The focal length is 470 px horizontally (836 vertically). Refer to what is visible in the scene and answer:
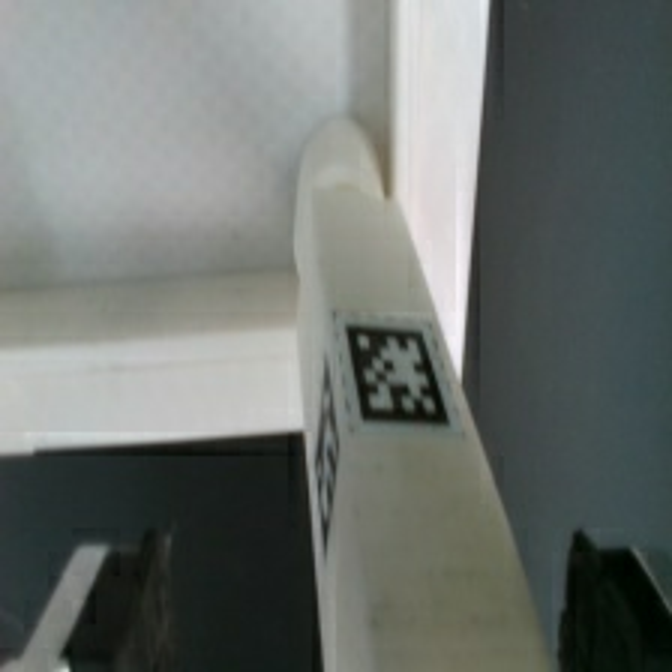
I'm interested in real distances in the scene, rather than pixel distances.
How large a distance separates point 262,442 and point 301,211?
8.8 cm

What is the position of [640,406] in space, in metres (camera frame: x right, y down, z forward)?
(0.144, 0.020, 0.228)

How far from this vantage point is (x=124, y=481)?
234 mm

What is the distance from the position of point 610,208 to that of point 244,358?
0.153 metres

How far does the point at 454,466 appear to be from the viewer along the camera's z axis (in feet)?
0.313

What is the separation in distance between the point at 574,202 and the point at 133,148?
0.579 ft

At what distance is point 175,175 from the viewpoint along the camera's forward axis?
187 millimetres

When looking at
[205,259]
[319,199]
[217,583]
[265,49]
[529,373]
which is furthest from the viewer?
[217,583]

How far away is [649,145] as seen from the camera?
189 mm

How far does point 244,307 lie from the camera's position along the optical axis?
0.611 feet

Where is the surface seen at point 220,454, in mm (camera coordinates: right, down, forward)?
(-59, 34, 231)

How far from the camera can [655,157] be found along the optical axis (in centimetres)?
19.0

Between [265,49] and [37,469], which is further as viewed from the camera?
[37,469]

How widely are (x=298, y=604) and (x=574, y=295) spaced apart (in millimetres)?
167

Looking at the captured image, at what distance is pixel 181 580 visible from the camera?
0.256m

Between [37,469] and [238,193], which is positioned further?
[37,469]

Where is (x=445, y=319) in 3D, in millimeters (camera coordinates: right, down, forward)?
(40, -2, 180)

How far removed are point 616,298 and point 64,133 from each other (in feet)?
0.757

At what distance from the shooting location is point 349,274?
129mm

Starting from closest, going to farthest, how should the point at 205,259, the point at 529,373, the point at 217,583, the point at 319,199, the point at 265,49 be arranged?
the point at 319,199, the point at 265,49, the point at 205,259, the point at 529,373, the point at 217,583

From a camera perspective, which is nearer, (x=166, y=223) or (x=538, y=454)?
(x=166, y=223)

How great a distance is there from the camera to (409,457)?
0.313ft

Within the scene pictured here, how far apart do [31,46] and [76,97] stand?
1.7cm
